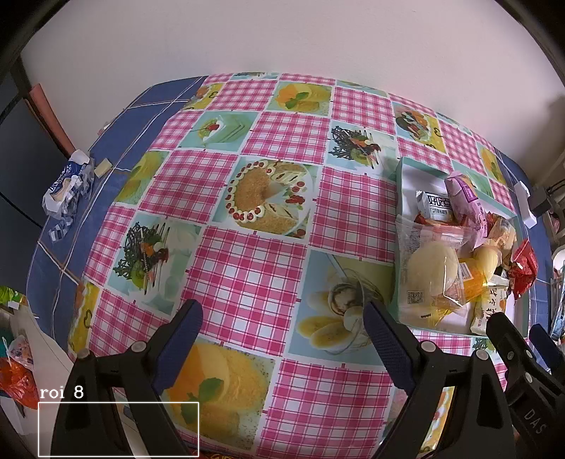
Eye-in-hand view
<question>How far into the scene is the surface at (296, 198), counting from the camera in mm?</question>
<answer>about 266 millimetres</answer>
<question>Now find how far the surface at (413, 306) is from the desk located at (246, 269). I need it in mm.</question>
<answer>about 179 millimetres</answer>
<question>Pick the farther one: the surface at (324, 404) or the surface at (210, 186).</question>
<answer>the surface at (210, 186)</answer>
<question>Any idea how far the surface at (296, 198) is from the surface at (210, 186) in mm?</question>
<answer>about 119 millimetres</answer>
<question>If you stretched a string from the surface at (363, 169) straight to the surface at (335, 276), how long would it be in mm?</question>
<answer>about 164 millimetres</answer>
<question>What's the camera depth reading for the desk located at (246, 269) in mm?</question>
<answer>about 232 millimetres</answer>
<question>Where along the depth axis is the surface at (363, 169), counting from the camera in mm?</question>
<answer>about 285 millimetres</answer>
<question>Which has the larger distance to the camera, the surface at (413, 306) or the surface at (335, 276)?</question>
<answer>the surface at (335, 276)</answer>
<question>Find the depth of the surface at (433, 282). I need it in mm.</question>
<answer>about 163 millimetres</answer>
